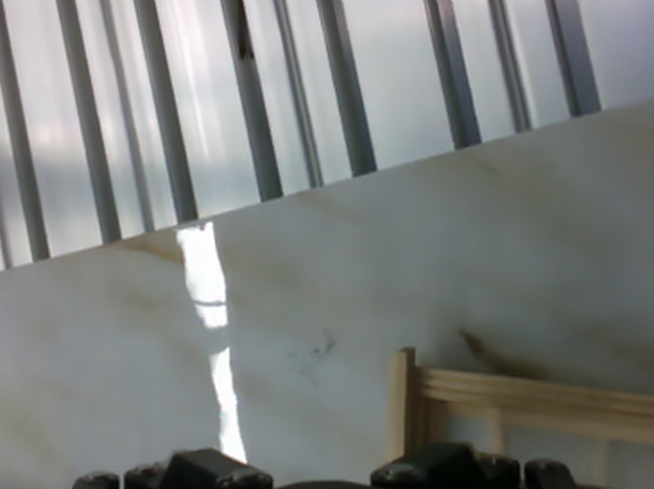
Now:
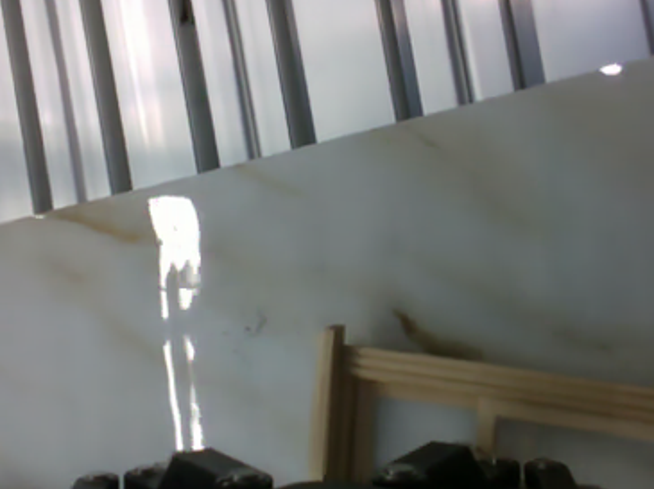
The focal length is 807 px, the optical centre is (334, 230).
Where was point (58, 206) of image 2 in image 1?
[126, 236]
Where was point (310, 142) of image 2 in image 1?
[371, 169]
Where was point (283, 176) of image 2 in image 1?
[346, 202]
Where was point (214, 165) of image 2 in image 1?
[277, 193]
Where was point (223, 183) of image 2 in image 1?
[286, 210]
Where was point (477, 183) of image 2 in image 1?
[538, 206]
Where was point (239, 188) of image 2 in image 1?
[302, 215]
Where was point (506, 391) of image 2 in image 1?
[575, 408]
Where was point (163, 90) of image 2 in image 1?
[225, 121]
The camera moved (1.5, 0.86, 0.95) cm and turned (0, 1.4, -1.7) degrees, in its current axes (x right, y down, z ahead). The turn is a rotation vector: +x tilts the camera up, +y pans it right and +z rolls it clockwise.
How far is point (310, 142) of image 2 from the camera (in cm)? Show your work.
Same point in image 1: (371, 169)
Lens distortion: small
Without the rotation = (371, 169) rotated by (0, -1.4, 1.7) degrees = (353, 170)
Disparity in x = 353 − 310 = 43 px
Pixels from centre = 353 − 334 = 19 px
Depth = (focal length × move right − pixels from centre × move ahead) / disparity = (807 × 1.5 − 19 × 0.95) / 43 = (1210.5 − 18.05) / 43 = 1192.45 / 43 = 27.7 cm
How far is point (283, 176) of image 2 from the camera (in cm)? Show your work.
Same point in image 1: (346, 202)
Lens distortion: small
Without the rotation = (346, 202) rotated by (0, -1.4, 1.7) degrees = (327, 202)
Disparity in x = 327 − 283 = 44 px
Pixels from centre = 327 − 334 = -7 px
Depth = (focal length × move right − pixels from centre × move ahead) / disparity = (807 × 1.5 − (-7) × 0.95) / 44 = (1210.5 − (-6.65)) / 44 = 1217.15 / 44 = 27.7 cm
